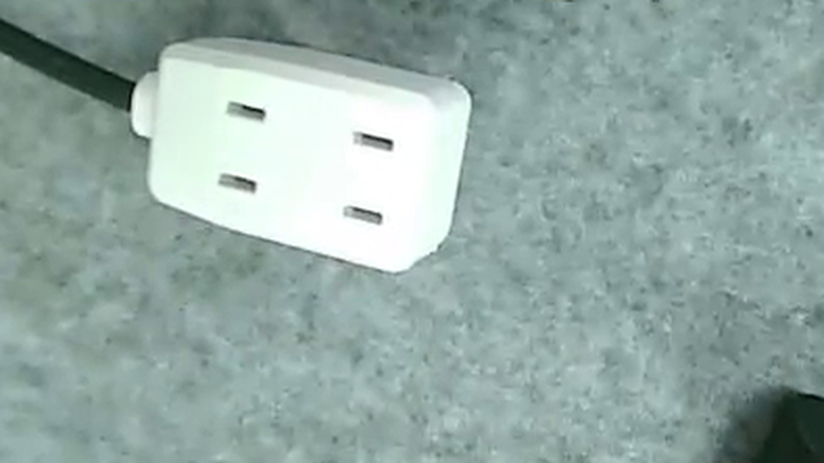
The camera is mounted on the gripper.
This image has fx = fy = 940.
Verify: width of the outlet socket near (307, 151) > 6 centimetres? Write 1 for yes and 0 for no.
0
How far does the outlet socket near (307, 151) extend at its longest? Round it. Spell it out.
six centimetres
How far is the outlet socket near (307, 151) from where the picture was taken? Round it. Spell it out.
fifteen centimetres
